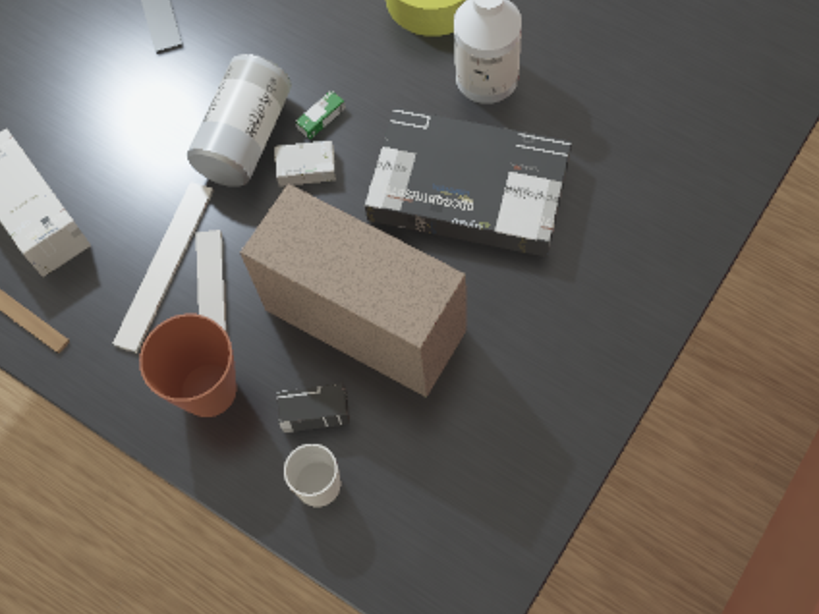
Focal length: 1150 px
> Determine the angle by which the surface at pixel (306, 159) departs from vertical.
roughly 90 deg
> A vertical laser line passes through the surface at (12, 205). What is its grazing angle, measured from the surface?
roughly 90 deg
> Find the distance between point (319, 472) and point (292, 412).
roughly 5.9 centimeters
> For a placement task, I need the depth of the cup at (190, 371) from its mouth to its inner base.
roughly 9.1 centimeters
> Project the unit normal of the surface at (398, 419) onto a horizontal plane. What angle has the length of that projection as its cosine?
roughly 90 deg
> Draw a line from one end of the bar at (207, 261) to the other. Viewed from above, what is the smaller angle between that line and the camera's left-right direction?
roughly 84 deg
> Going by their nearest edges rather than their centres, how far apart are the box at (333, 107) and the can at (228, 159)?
roughly 1.8 centimeters
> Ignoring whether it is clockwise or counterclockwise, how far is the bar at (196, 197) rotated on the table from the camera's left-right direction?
roughly 71 deg
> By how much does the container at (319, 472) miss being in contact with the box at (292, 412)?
roughly 3.0 centimeters
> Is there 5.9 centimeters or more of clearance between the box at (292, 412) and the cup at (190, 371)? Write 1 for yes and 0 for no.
0
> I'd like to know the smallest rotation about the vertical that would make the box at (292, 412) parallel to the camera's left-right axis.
roughly 7 deg
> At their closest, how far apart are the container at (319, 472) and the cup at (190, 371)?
roughly 8.1 centimeters
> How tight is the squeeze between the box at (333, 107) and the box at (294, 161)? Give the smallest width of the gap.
roughly 1.5 centimeters
